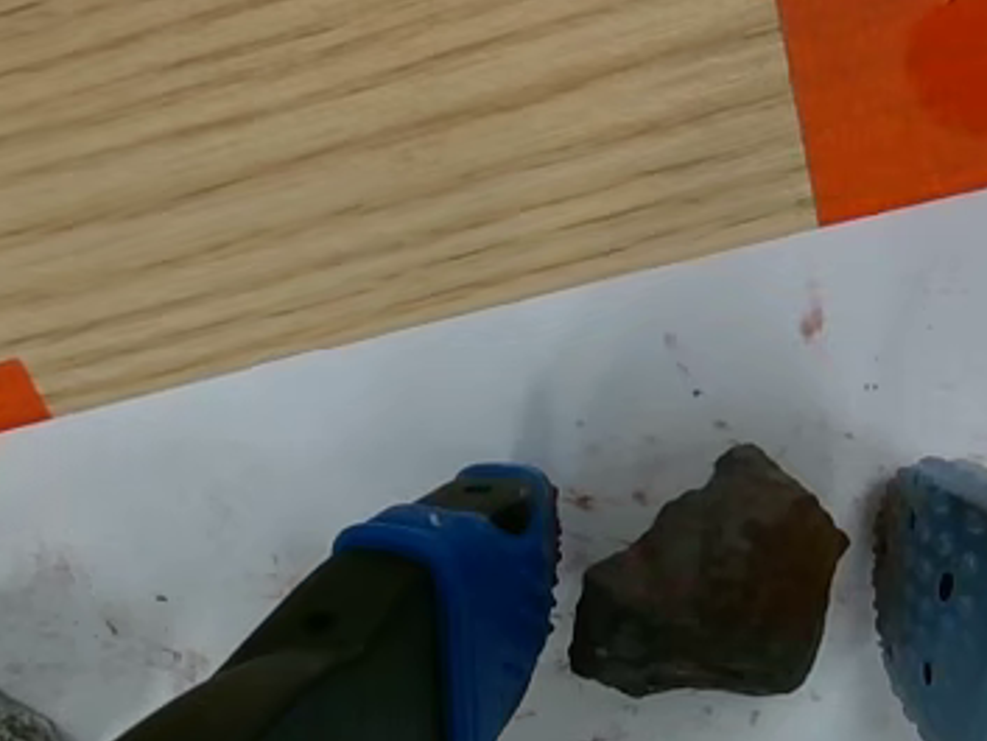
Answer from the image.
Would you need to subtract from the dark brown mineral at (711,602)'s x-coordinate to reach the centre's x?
yes

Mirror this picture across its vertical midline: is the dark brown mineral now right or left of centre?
left

